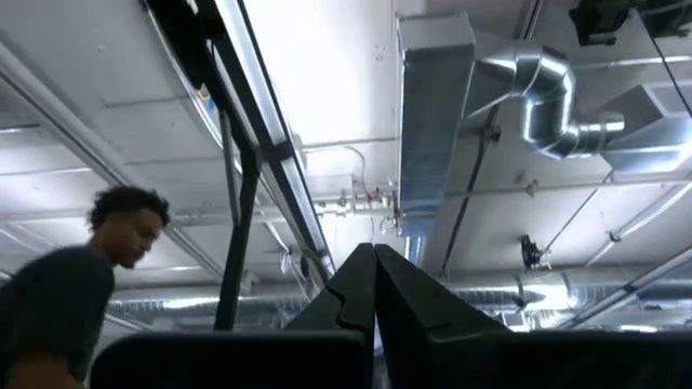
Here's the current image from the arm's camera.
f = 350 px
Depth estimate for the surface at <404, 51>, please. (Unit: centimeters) 162.5
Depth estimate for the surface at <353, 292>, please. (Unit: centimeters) 7.2
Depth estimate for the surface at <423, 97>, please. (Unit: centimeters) 182.1
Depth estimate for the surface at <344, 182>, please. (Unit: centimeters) 281.2
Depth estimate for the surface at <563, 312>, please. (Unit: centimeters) 393.8
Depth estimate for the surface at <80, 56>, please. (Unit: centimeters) 199.5
